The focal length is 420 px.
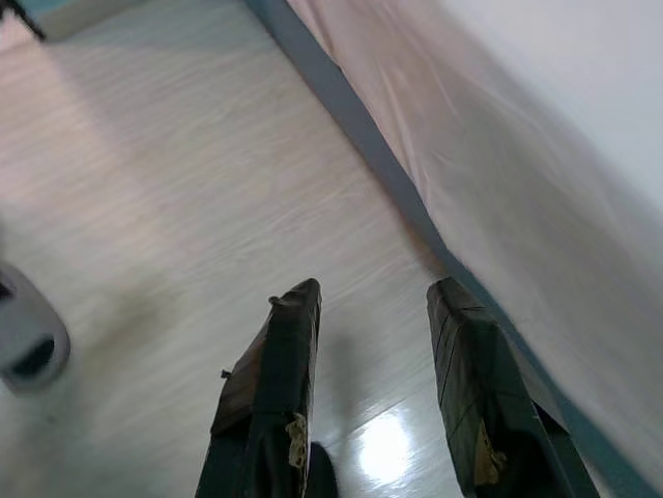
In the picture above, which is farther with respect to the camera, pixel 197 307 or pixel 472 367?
pixel 197 307

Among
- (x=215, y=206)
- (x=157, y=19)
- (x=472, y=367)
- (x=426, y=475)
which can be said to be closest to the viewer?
(x=472, y=367)

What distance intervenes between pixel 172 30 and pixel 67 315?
0.66m

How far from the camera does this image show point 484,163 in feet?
1.24

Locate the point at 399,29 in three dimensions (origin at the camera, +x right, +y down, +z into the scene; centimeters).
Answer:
(6.6, -20.2, 40.0)

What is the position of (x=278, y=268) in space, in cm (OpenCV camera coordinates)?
(-8.7, 4.1, 71.7)

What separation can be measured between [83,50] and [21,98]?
0.17m

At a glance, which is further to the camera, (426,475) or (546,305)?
(426,475)

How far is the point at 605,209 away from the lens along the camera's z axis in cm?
29.0

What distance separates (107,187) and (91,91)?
248 millimetres

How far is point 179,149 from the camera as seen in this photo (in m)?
0.85

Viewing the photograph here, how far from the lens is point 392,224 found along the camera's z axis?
2.371ft

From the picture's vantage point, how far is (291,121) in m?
0.83

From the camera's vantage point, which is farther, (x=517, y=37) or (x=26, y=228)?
(x=26, y=228)

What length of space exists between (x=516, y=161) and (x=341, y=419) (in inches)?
18.02

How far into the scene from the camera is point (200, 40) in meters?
0.95

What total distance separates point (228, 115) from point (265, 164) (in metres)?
0.15

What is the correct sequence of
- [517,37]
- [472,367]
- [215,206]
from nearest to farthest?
[472,367], [517,37], [215,206]

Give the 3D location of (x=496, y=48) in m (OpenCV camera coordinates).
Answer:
(0.127, -0.148, 0.319)

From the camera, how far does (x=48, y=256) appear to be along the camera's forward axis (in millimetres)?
807

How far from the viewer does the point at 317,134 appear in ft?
2.67

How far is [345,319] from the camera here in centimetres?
67.7

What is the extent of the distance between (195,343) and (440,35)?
57.1 cm
